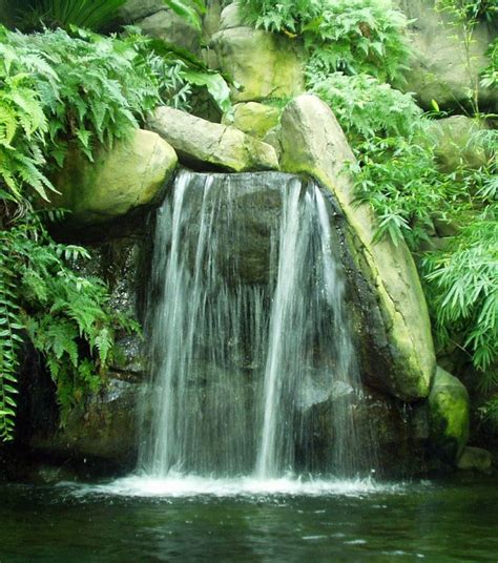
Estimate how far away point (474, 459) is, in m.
6.402
